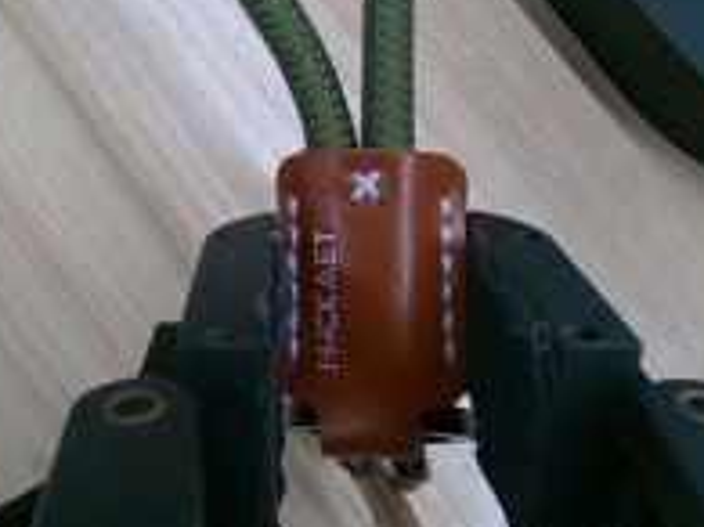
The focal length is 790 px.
key fob (x, y): (370, 297)
farther one between the surface at (597, 276) and the surface at (171, 449): the surface at (597, 276)
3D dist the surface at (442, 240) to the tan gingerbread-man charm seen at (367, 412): not visible
depth to the surface at (373, 272): 9.3 cm
